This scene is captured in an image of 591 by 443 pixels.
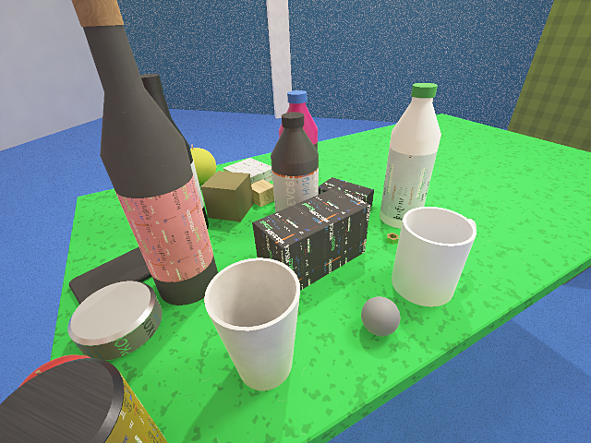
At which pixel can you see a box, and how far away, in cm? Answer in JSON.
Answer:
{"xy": [315, 234], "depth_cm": 34.3}

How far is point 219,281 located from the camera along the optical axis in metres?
0.253

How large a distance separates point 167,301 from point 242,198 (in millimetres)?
205

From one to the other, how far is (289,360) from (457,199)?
0.436 metres

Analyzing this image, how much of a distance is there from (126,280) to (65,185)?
2290 millimetres

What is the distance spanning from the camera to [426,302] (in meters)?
0.344

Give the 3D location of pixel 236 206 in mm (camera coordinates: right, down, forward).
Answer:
(-96, -25, 490)

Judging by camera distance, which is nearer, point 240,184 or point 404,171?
point 404,171

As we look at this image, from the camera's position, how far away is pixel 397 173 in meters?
0.432

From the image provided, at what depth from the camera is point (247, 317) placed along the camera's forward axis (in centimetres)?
29.2

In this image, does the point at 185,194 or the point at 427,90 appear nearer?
the point at 185,194

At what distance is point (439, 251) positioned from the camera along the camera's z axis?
0.302 meters

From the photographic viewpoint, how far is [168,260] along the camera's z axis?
322 millimetres

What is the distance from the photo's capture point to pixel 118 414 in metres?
0.165

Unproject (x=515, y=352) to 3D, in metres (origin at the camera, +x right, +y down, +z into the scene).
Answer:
(0.727, 0.431, 0.984)

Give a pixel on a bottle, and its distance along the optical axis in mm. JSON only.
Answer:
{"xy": [411, 157], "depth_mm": 409}

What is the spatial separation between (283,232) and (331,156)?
433 millimetres

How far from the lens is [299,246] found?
335 millimetres

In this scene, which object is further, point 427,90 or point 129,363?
point 427,90

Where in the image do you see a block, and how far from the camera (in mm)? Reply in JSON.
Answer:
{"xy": [228, 196], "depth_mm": 483}
